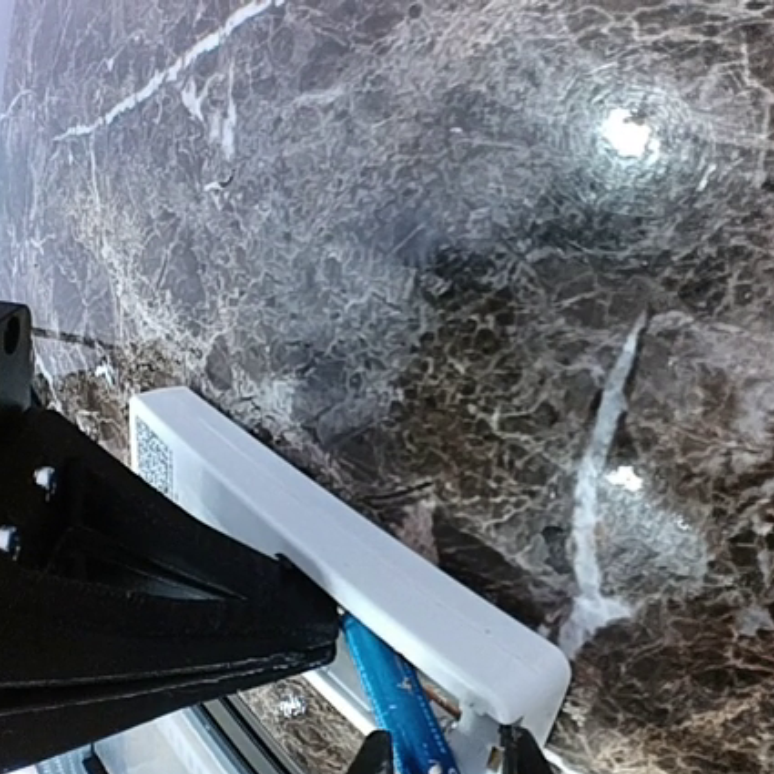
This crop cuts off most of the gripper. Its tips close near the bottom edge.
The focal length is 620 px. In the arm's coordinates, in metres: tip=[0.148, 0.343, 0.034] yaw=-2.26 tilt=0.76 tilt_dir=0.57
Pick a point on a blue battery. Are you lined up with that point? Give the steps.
Blue battery: at (412, 702)
Spot straight below the gripper: (454, 750)
Offset right in the picture ≈ -0.013 m
Offset up in the picture ≈ 0.002 m
Picture right, in the arm's axes = (cos(yaw), sin(yaw)) = (cos(-2.26), sin(-2.26)) = (-0.636, -0.772)
Picture up, in the arm's axes = (-sin(yaw), cos(yaw)) = (0.772, -0.636)
Move = offset right * picture right + offset up * picture up = -0.013 * (-0.636, -0.772) + 0.002 * (0.772, -0.636) = (0.010, 0.009) m
Goal = tip + move = (0.148, 0.343) + (0.010, 0.009) = (0.158, 0.352) m
Distance to move = sqrt(0.010^2 + 0.009^2) = 0.013 m
Lined up (within 0.02 m)? 0.013 < 0.02, so yes
